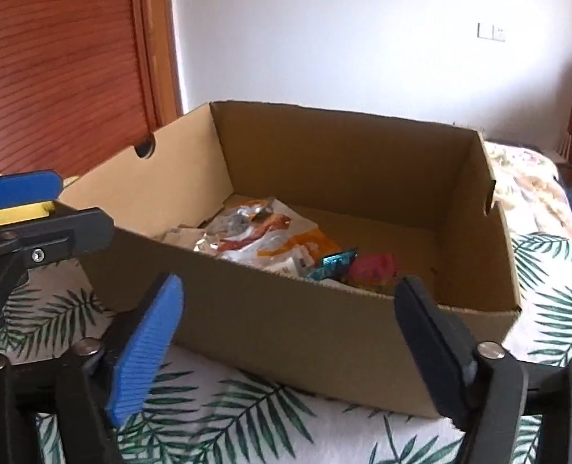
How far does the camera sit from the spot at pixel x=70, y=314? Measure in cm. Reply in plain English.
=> About 28.3 cm.
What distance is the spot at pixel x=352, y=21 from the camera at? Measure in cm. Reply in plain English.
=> 163.1 cm.
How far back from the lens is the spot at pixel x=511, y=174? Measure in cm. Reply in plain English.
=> The camera is 97.0 cm from the spot at pixel x=511, y=174.
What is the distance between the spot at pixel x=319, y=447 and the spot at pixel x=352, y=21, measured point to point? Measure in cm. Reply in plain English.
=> It's about 195.1 cm.
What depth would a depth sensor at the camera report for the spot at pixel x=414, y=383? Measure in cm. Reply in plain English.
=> Roughly 18.0 cm.
